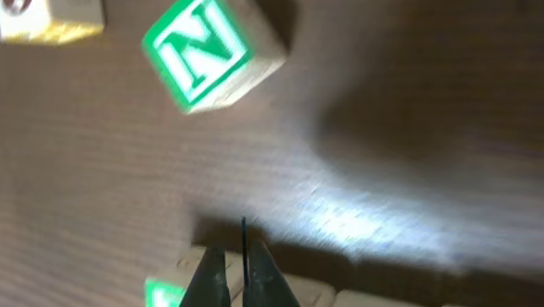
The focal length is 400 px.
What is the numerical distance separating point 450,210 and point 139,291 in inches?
5.27

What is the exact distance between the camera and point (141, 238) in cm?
17.3

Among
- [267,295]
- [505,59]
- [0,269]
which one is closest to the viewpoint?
[267,295]

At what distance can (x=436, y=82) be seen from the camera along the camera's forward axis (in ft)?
0.400

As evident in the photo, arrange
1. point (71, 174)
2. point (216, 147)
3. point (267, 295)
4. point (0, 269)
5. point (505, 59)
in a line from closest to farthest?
point (267, 295) < point (505, 59) < point (216, 147) < point (71, 174) < point (0, 269)

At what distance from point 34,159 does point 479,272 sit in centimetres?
19.5

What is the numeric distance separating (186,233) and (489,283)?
10.6 cm

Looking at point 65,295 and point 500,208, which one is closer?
point 500,208

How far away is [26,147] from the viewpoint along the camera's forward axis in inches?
7.54

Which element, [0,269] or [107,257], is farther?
[0,269]

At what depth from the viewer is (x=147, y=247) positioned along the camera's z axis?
17.3cm

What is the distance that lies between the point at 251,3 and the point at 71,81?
0.096 metres

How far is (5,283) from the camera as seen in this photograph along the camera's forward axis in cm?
21.7

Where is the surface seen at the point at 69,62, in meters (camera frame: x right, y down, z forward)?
(-0.093, -0.042, 0.171)

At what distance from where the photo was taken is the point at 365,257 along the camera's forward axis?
0.456 ft

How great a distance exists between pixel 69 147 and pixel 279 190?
10.6cm

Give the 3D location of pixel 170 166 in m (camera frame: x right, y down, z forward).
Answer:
(-0.042, 0.005, 0.161)

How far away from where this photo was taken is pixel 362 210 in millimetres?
137

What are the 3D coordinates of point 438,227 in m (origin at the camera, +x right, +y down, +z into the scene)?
(0.050, 0.022, 0.129)

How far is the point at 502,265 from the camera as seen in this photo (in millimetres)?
125

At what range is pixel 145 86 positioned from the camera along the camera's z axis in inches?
6.25

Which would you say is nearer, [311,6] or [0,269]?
[311,6]

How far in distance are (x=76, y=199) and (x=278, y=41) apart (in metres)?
0.124
